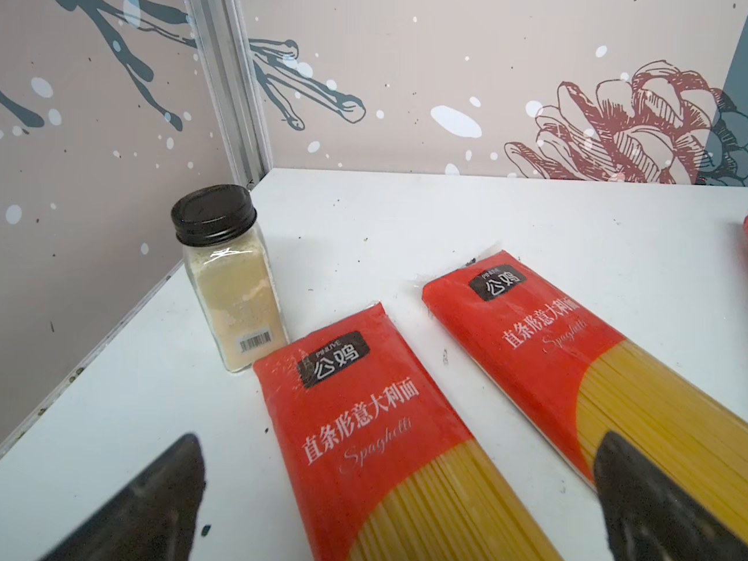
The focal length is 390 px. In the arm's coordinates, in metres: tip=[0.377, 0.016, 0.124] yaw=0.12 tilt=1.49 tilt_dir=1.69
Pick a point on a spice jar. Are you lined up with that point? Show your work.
Spice jar: at (230, 278)
Spot straight below the gripper: below the picture
Error right in the picture ≈ -0.092 m
Error up in the picture ≈ 0.121 m
Picture right, in the arm's axes = (cos(yaw), sin(yaw)) = (cos(0.12), sin(0.12)) = (0.993, 0.120)
Picture up, in the arm's axes = (-sin(yaw), cos(yaw)) = (-0.120, 0.993)
Move = error right × picture right + error up × picture up = -0.092 × (0.993, 0.120) + 0.121 × (-0.120, 0.993) = (-0.106, 0.109) m
Goal = tip + move = (0.377, 0.016) + (-0.106, 0.109) = (0.271, 0.125) m
Length of the move = √((-0.106)² + 0.109²) = 0.152 m
Lined up (within 0.02 m)? 0.152 ≥ 0.02, so no
